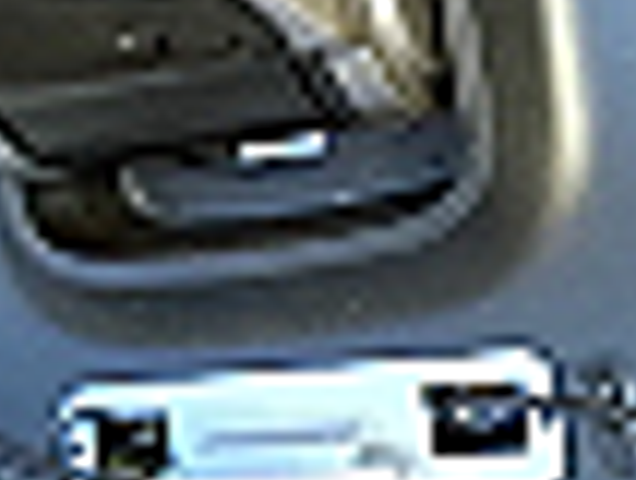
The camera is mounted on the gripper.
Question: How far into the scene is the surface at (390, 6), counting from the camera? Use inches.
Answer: 13.5 in

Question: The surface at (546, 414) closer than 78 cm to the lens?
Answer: Yes

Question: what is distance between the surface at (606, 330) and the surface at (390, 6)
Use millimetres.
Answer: 145 mm

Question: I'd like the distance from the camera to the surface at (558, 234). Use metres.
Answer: 0.387 m

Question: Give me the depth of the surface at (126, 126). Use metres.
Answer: 0.389 m

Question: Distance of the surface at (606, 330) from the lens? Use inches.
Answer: 15.2 in

